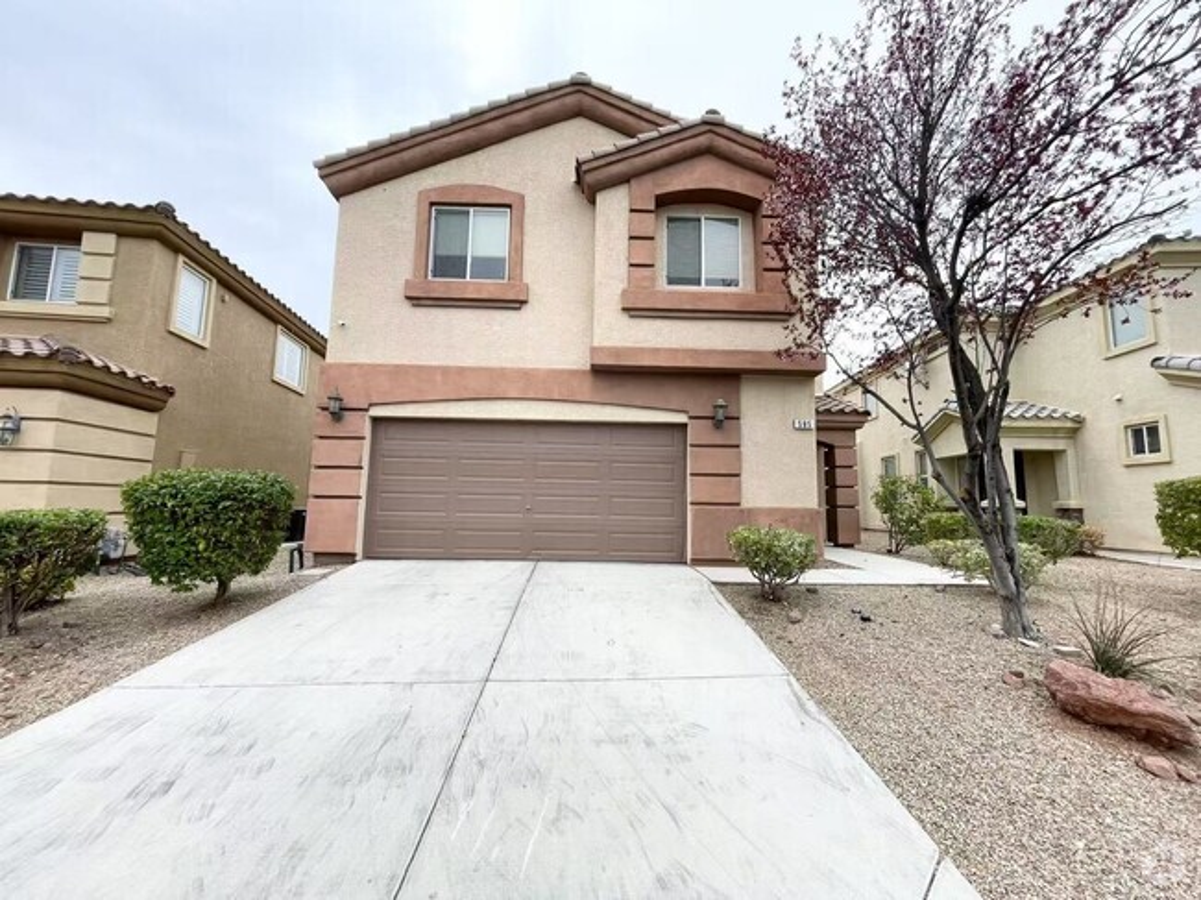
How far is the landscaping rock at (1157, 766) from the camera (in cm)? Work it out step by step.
Edges: (1136, 758), (1179, 778)
Actual span ≈ 25.9 cm
Span in pixels = √((1179 - 1136)² + (778 - 758)²) = 47 px
Focal length ≈ 500 px
Depth = focal length · actual span / span in pixels = 500 · 25.9 / 47 = 275.5 cm
